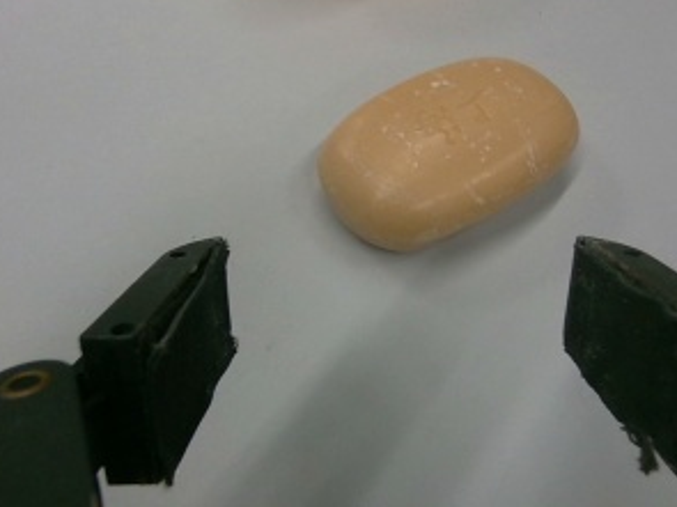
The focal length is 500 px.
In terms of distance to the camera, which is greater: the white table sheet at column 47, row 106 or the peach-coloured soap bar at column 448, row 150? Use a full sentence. For the white table sheet at column 47, row 106 versus the peach-coloured soap bar at column 448, row 150, the deeper object is the white table sheet.
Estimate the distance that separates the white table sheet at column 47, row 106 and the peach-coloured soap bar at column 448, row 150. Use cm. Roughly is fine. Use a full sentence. Taking depth into account, the white table sheet at column 47, row 106 and the peach-coloured soap bar at column 448, row 150 are 15cm apart.
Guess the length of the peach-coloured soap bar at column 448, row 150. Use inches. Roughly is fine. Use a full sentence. The physical length of the peach-coloured soap bar at column 448, row 150 comes to roughly 3in.
